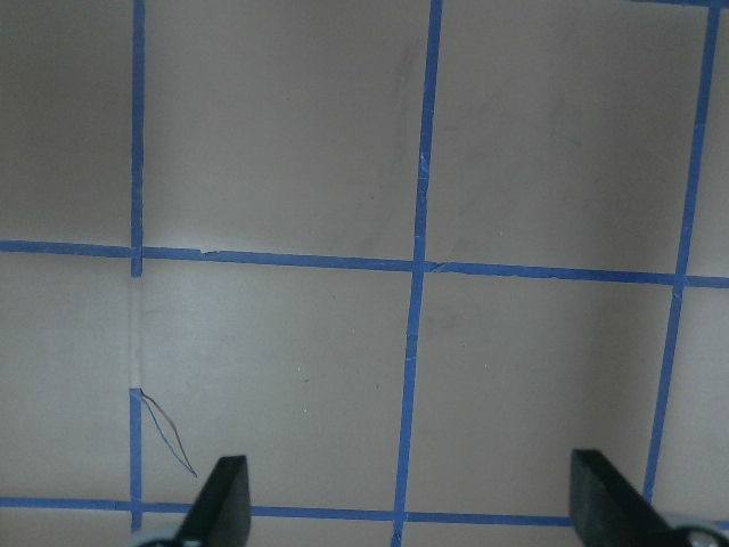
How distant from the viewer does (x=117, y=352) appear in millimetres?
466

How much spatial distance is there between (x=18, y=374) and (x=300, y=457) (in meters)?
0.26

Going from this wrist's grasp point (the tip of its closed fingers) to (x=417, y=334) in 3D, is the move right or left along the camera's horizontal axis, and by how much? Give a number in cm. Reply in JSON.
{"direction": "right", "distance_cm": 3.1}

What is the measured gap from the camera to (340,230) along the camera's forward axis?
18.03 inches

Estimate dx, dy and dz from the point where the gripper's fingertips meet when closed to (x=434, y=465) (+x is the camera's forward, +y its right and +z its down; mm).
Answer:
(334, 48, 123)

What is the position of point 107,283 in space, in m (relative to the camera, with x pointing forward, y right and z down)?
(0.456, -0.229, 0.012)

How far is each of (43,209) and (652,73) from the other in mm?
531

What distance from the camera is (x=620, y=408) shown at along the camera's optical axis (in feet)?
1.61

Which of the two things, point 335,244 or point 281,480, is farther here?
point 281,480

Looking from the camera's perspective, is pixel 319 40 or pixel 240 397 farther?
pixel 240 397

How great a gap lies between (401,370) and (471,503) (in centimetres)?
14.8

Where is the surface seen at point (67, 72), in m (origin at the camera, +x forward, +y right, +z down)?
(0.430, -0.249, -0.162)

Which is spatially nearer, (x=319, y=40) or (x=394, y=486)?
(x=319, y=40)

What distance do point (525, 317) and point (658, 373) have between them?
13.9cm

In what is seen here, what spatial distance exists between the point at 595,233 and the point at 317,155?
254mm

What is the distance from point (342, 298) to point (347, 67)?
0.641 feet

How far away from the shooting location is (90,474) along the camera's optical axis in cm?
48.2

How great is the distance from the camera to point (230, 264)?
1.506 feet

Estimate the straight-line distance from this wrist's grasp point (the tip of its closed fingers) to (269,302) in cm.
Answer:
32.3

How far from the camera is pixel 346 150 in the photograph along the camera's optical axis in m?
0.45

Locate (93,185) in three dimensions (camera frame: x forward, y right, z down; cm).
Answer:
(44.4, -23.4, -7.2)

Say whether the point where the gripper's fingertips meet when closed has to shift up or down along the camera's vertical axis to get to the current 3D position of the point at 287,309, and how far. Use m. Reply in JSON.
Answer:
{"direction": "up", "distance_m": 0.025}

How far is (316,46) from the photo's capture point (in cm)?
43.5

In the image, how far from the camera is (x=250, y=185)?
45.0cm

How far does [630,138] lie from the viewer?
0.46 m
